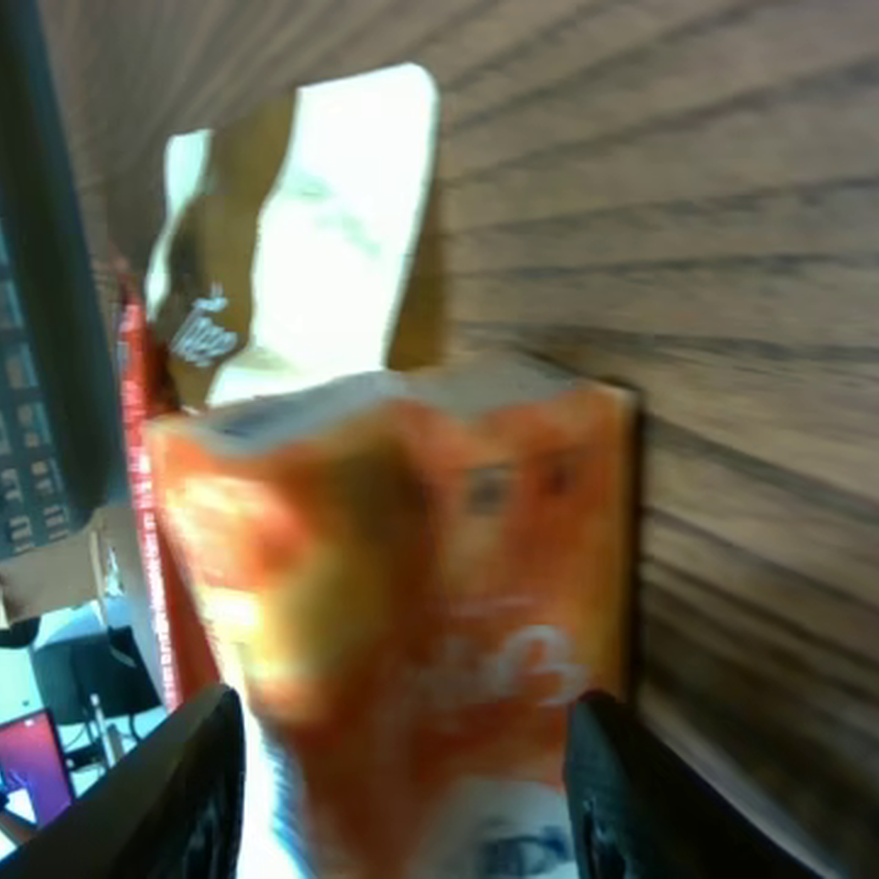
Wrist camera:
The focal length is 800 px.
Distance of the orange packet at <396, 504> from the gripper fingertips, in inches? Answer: 1.2
